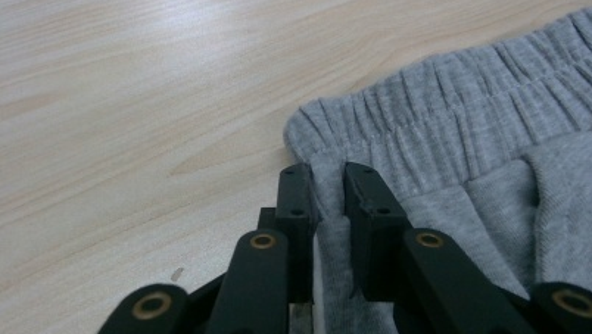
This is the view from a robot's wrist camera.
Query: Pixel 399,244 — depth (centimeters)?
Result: 7.4 centimeters from the camera.
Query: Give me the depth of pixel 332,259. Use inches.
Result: Depth: 3.5 inches.
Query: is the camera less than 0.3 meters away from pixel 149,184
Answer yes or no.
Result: Yes
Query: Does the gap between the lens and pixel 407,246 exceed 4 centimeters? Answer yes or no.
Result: Yes
